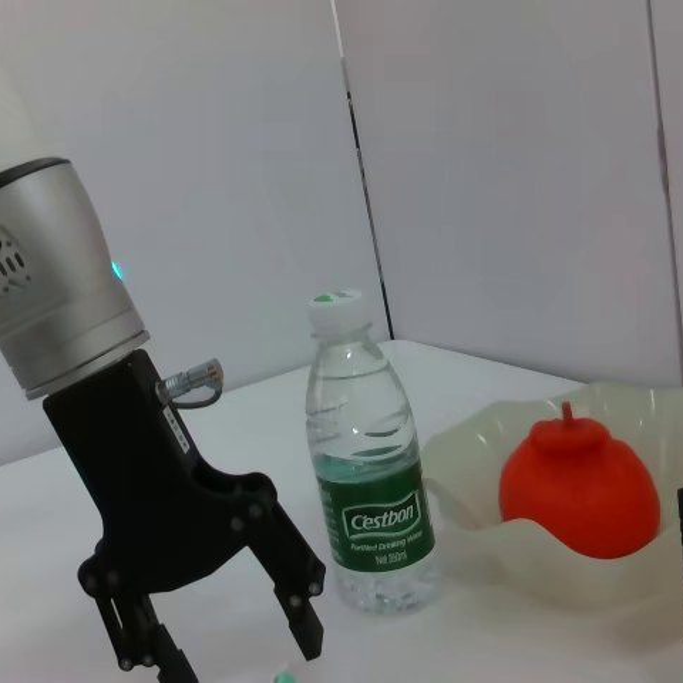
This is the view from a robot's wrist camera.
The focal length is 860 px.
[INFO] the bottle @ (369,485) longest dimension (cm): 18.0
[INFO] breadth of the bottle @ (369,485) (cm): 5.8
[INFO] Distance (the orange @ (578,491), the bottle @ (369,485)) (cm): 12.1
